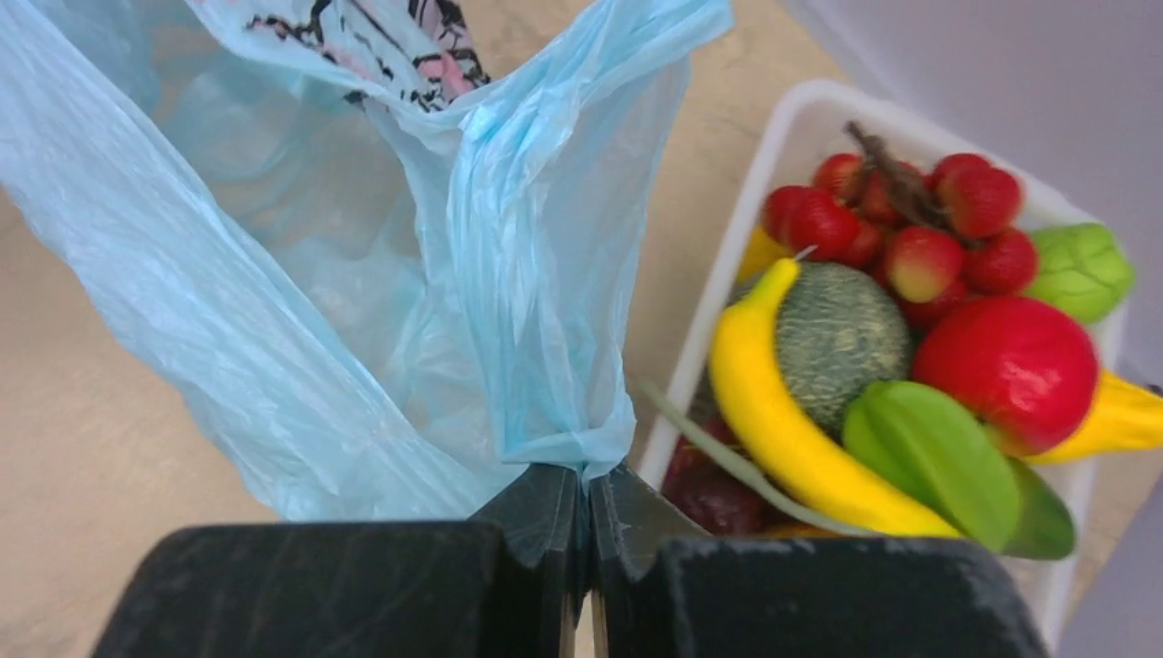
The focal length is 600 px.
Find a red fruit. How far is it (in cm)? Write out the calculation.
Pixel: (1007, 357)
Endpoints: (975, 415), (1058, 311)
Span in the image = √((1058 - 975)² + (415 - 311)²) = 133 px
Actual span ≈ 6.6 cm
Depth = focal length × actual span / span in the image = 600 × 6.6 / 133 = 29.8 cm
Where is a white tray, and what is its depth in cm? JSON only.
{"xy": [822, 103], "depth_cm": 35.0}
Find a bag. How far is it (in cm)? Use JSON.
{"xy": [228, 174], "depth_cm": 30.5}
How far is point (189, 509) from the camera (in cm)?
34.9
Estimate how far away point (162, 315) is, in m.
0.22
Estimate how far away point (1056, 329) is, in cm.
28.0
